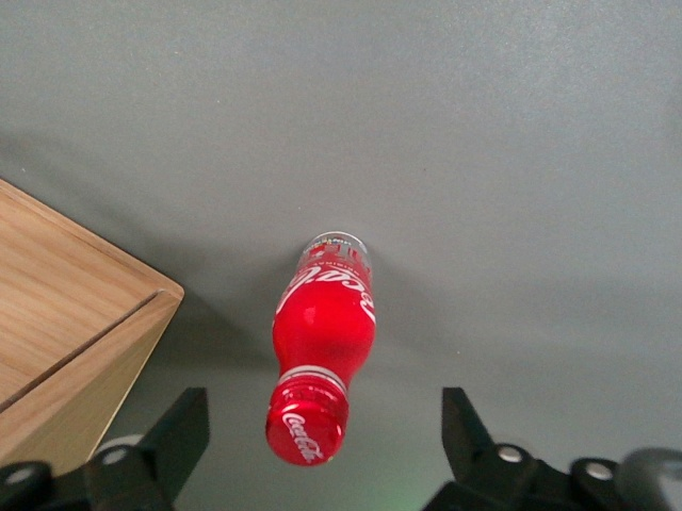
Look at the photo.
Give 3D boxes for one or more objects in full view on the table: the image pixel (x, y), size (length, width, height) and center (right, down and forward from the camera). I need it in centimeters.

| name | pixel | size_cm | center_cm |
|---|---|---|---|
| red coca-cola bottle | [324, 320] | [4.7, 3.5, 18.8] | [-0.7, 2.4, 22.0] |

